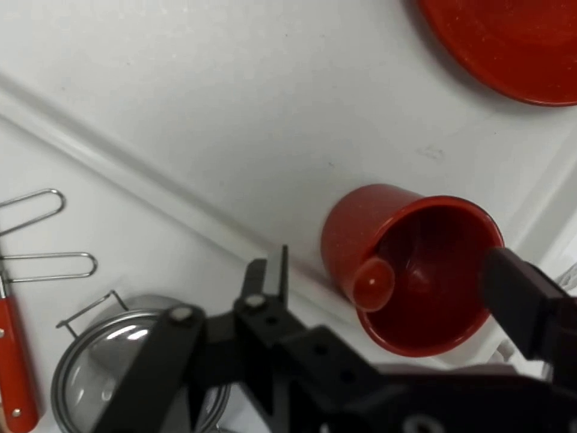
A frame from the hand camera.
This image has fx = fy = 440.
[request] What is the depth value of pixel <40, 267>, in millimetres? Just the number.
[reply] 261
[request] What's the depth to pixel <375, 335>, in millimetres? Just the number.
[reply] 225
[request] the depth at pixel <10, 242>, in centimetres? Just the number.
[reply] 25.5
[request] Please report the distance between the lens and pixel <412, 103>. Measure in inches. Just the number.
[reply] 11.5
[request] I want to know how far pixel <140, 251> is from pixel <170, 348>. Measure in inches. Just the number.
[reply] 7.2
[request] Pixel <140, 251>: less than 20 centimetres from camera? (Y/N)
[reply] N.
